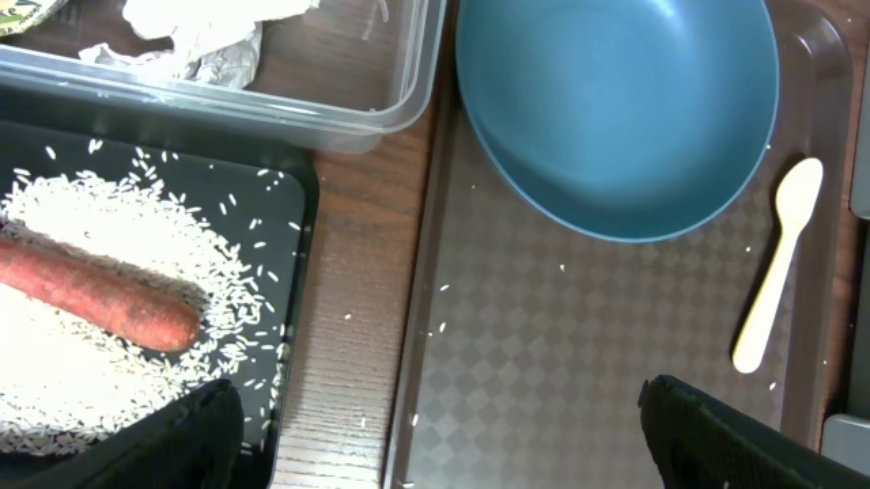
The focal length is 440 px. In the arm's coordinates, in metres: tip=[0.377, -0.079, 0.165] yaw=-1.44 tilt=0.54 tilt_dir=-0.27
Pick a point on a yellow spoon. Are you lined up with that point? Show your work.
Yellow spoon: pixel (802, 182)
Spot straight below the gripper: (370, 311)
Gap right in the image ≈ 0.305 m
Gap up in the image ≈ 0.090 m
Image right, in the arm's axes = (cos(yaw), sin(yaw)) = (cos(-1.44), sin(-1.44)) = (0.130, -0.991)
Image up, in the arm's axes = (-sin(yaw), cos(yaw)) = (0.991, 0.130)
Move = gap right × image right + gap up × image up = 0.305 × (0.130, -0.991) + 0.090 × (0.991, 0.130) = (0.129, -0.291) m
Goal = tip + move = (0.377, -0.079) + (0.129, -0.291) = (0.506, -0.370) m
Length of the move = √(0.129² + (-0.291)²) = 0.318 m
Lined up (within 0.02 m)? 0.318 ≥ 0.02, so no
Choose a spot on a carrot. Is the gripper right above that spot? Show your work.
Carrot: pixel (128, 310)
Spot straight below the gripper: (370, 311)
Gap right in the image ≈ -0.118 m
Gap up in the image ≈ 0.004 m
Image right, in the arm's axes = (cos(yaw), sin(yaw)) = (cos(-1.44), sin(-1.44)) = (0.130, -0.991)
Image up, in the arm's axes = (-sin(yaw), cos(yaw)) = (0.991, 0.130)
Move = gap right × image right + gap up × image up = -0.118 × (0.130, -0.991) + 0.004 × (0.991, 0.130) = (-0.011, 0.117) m
Goal = tip + move = (0.377, -0.079) + (-0.011, 0.117) = (0.366, 0.038) m
Length of the move = √((-0.011)² + 0.117²) = 0.118 m
Lined up (within 0.02 m)? 0.118 ≥ 0.02, so no
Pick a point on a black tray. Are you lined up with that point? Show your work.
Black tray: pixel (44, 120)
Spot straight below the gripper: (370, 311)
Gap right in the image ≈ -0.169 m
Gap up in the image ≈ 0.100 m
Image right, in the arm's axes = (cos(yaw), sin(yaw)) = (cos(-1.44), sin(-1.44)) = (0.130, -0.991)
Image up, in the arm's axes = (-sin(yaw), cos(yaw)) = (0.991, 0.130)
Move = gap right × image right + gap up × image up = -0.169 × (0.130, -0.991) + 0.100 × (0.991, 0.130) = (0.077, 0.180) m
Goal = tip + move = (0.377, -0.079) + (0.077, 0.180) = (0.454, 0.101) m
Length of the move = √(0.077² + 0.180²) = 0.196 m
Lined up (within 0.02 m)? 0.196 ≥ 0.02, so no
